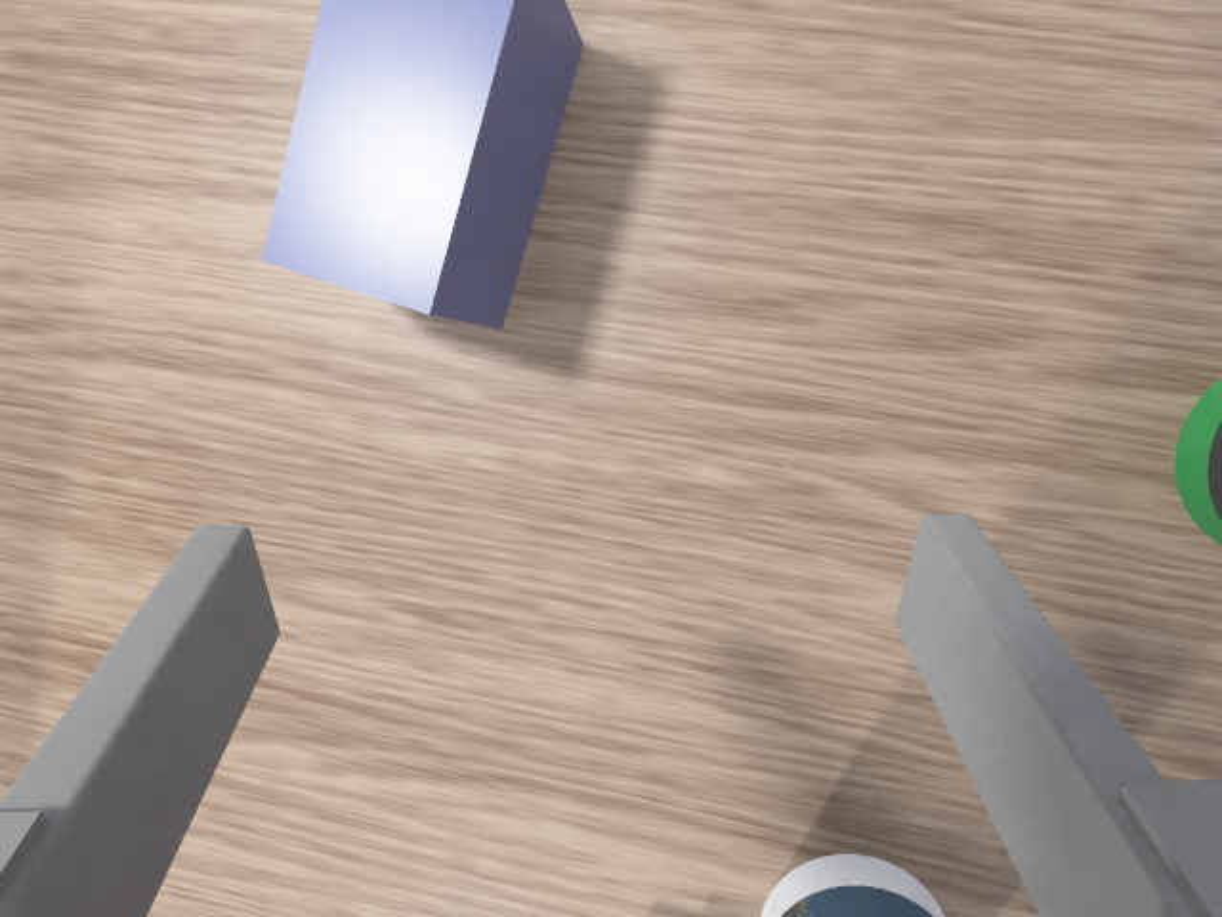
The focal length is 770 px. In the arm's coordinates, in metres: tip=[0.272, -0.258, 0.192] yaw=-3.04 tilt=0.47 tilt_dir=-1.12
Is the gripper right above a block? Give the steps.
Block: pixel (424, 149)
Going straight down, the gripper lands at: (665, 461)
Gap right in the picture ≈ -0.049 m
Gap up in the picture ≈ 0.077 m
Picture right, in the arm's axes = (cos(yaw), sin(yaw)) = (cos(-3.04), sin(-3.04)) = (-0.995, -0.101)
Picture up, in the arm's axes = (-sin(yaw), cos(yaw)) = (0.101, -0.995)
Move = gap right × picture right + gap up × picture up = -0.049 × (-0.995, -0.101) + 0.077 × (0.101, -0.995) = (0.057, -0.072) m
Target = tip + move = (0.272, -0.258) + (0.057, -0.072) = (0.329, -0.330) m
Distance to move = √(0.057² + (-0.072)²) = 0.092 m
Lined up (within 0.02 m)? 0.092 ≥ 0.02, so no
